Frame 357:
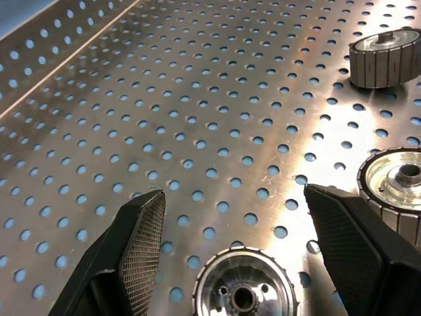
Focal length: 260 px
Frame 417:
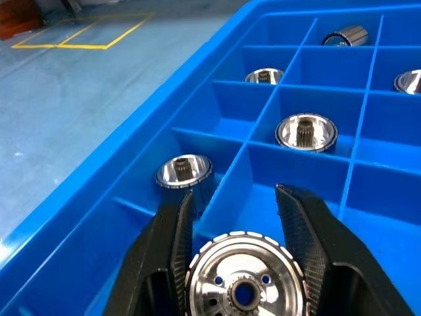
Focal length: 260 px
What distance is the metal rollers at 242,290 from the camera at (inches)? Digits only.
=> 3.1
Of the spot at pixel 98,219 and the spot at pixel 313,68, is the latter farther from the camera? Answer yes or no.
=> Yes
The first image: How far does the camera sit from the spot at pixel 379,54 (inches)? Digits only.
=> 6.0
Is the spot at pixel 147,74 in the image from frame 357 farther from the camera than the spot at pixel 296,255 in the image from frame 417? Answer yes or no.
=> Yes
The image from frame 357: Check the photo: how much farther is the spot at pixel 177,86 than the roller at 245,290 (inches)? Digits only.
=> 4.0
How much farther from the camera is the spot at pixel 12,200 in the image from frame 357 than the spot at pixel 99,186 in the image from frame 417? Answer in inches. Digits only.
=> 1.3
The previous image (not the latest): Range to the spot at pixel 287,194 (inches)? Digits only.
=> 5.3
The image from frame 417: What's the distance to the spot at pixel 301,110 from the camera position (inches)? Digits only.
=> 7.3
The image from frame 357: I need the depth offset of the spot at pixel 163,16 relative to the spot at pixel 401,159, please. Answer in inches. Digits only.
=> 5.8
